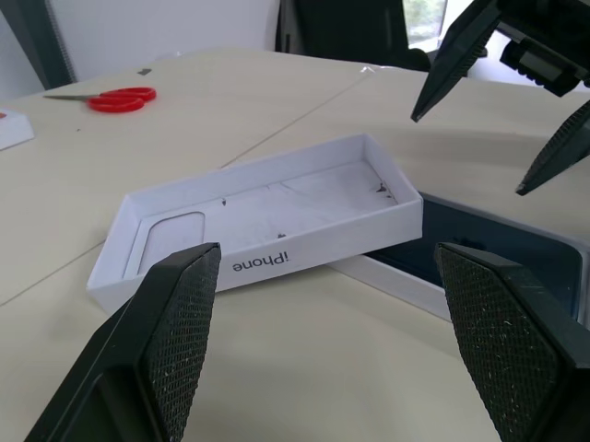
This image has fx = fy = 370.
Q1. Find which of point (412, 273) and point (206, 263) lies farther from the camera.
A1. Point (412, 273).

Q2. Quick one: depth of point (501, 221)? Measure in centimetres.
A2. 24.8 centimeters.

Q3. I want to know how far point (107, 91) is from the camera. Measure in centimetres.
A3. 54.5 centimeters.

